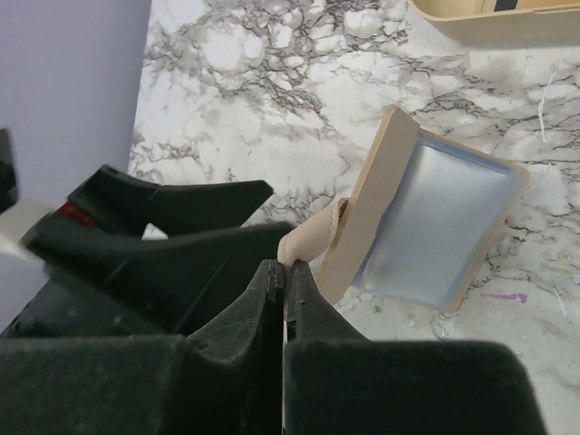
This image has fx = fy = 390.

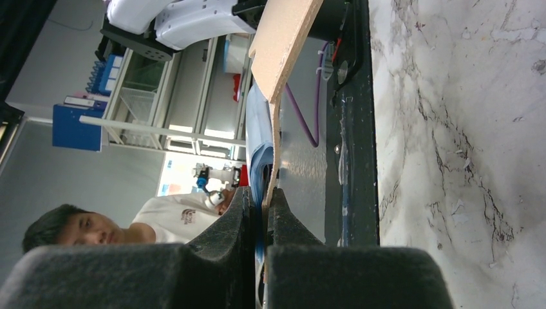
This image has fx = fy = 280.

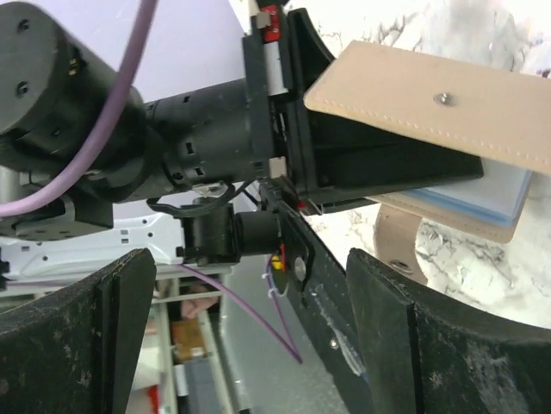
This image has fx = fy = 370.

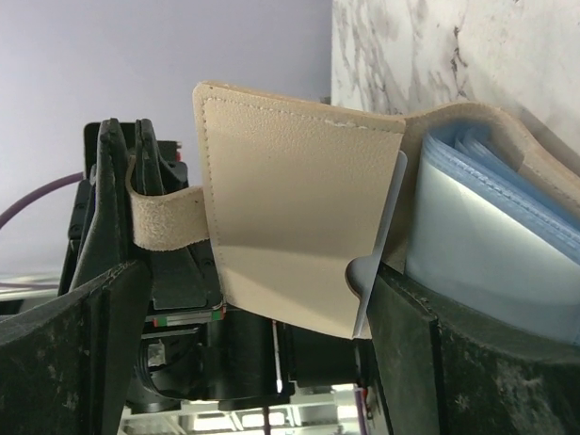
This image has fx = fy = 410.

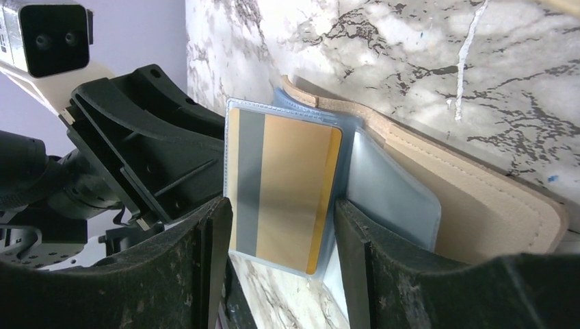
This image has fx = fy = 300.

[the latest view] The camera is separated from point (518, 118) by 78 millimeters.
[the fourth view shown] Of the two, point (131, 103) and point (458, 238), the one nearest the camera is point (458, 238).
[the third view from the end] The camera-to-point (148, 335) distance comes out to 2508 millimeters.
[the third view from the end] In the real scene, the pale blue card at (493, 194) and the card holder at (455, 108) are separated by 49 millimeters, point to point.
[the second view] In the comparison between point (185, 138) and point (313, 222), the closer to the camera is point (313, 222).
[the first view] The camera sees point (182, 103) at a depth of 502 millimeters.
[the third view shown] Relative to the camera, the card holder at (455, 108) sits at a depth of 156 millimeters.
